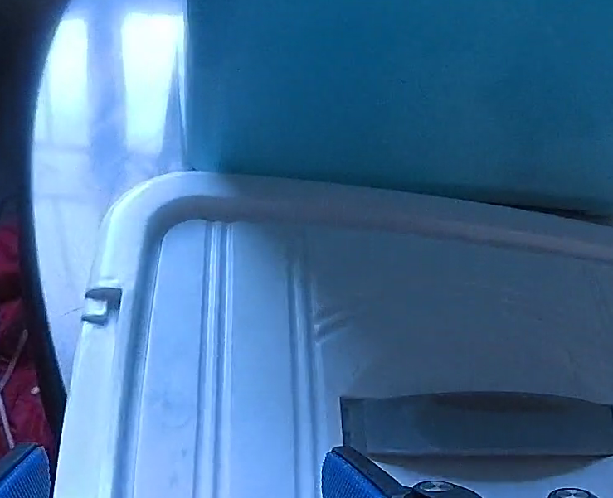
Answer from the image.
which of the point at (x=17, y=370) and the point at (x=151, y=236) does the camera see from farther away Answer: The point at (x=17, y=370).
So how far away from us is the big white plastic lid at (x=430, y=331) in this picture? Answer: Approximately 26.1 centimetres.
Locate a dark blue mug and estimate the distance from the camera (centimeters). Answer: I'd need a view that shows the dark blue mug, and this one doesn't.
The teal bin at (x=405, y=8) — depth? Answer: Approximately 22.2 centimetres.
